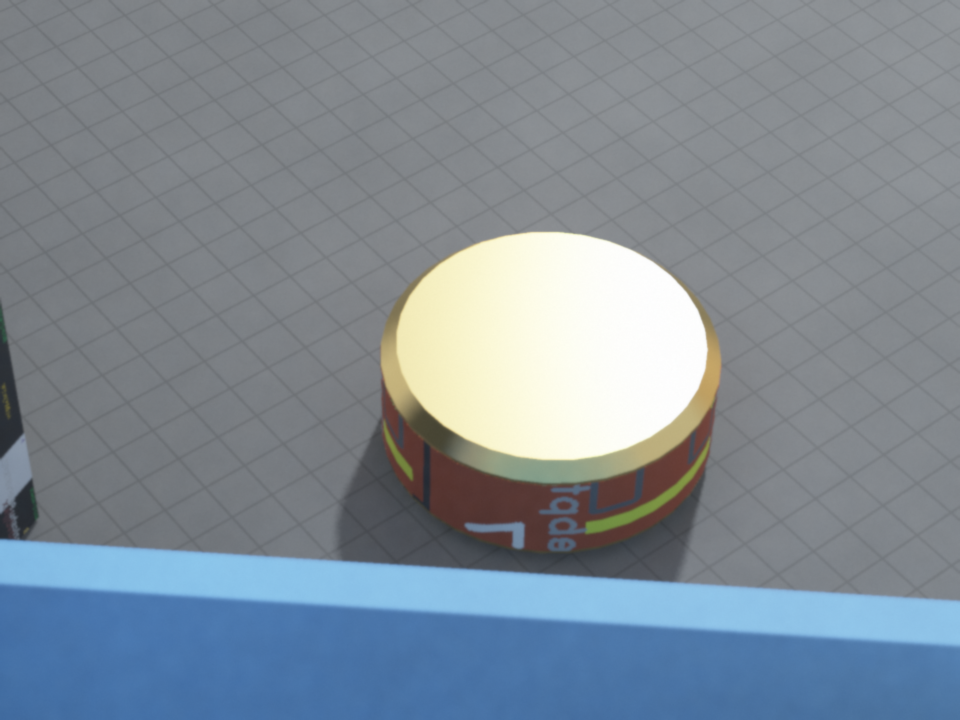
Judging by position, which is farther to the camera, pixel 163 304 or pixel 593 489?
pixel 163 304

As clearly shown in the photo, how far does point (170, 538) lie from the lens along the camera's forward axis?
0.624 m

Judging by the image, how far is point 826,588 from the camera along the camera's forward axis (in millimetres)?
617

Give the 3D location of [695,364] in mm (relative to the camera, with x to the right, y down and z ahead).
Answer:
(53, 1, 619)

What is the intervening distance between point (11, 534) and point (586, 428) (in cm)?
14.4

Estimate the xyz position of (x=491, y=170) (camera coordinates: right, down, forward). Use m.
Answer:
(0.003, -0.054, 0.716)

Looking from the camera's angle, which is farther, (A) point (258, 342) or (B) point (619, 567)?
(A) point (258, 342)

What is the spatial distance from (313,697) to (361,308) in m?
0.270

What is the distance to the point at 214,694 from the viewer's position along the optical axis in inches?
16.52

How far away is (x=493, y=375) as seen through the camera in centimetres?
61.5

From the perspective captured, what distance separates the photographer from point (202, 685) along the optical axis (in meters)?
0.418

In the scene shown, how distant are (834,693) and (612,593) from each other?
0.040m

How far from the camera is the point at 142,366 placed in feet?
2.175

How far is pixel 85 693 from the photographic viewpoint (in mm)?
422

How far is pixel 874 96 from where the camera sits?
741 millimetres

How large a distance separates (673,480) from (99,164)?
0.203 meters

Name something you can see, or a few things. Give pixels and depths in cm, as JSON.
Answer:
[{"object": "can", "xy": [548, 392], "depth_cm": 61.2}]

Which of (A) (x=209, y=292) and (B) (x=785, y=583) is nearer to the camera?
(B) (x=785, y=583)
